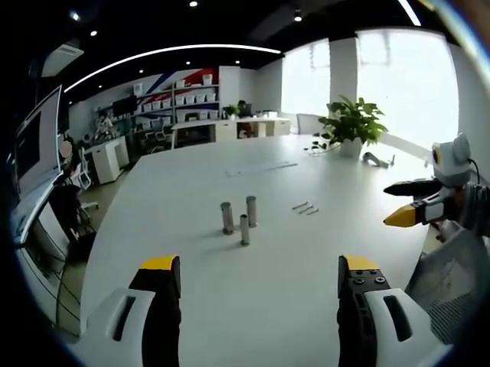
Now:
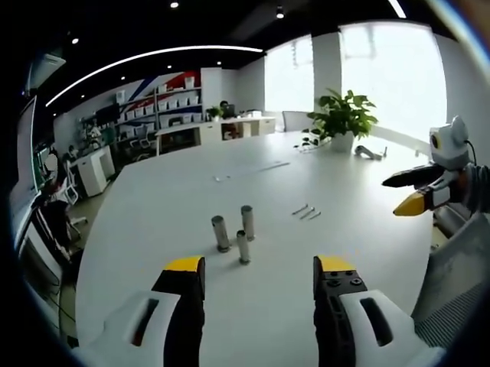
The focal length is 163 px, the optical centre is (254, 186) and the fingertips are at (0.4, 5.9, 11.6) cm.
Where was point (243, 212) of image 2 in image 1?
[248, 202]
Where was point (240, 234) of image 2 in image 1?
[243, 217]
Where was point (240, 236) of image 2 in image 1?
[243, 220]
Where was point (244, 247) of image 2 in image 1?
[245, 231]
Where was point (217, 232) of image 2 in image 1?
[224, 216]
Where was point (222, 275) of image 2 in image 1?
[224, 254]
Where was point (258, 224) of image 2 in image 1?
[261, 214]
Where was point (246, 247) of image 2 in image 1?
[247, 231]
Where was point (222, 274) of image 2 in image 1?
[224, 254]
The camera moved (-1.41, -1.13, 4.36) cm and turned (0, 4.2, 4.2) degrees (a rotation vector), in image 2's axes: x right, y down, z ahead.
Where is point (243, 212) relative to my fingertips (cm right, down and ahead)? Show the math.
Match in image 1: (248, 202)
Lens distortion: small
Corrected for the turn = (248, 202) rotated by (0, -4.2, -4.2) degrees = (237, 203)
Disparity in y = 203 - 212 = -9 px, too small to triangulate
Depth by eye ≈ 25.8 cm
Right of the camera = (x - centre x) · depth / focal length = (243 - 254) · 25.8 / 163 = -1.7 cm
Down from the camera = (y - centre y) · depth / focal length = (212 - 186) · 25.8 / 163 = 4.1 cm
Offset = (right, down, depth) - fingertips = (-1.7, 4.1, 25.8) - (0.4, 5.9, 11.6) = (-2.1, -1.8, 14.2) cm
If I closed now, would that point be between the fingertips? no
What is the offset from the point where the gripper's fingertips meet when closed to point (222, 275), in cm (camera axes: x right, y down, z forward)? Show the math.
Match in image 1: (224, 254)
Lens distortion: too large to triangulate
Depth by eye ≈ 21.7 cm
Right of the camera ≈ -4.9 cm
Down from the camera ≈ 13.5 cm
Offset = (right, down, depth) - fingertips = (-4.9, 13.5, 21.7) - (0.4, 5.9, 11.6) = (-5.3, 7.6, 10.1) cm
If I closed now, would that point be between the fingertips? no
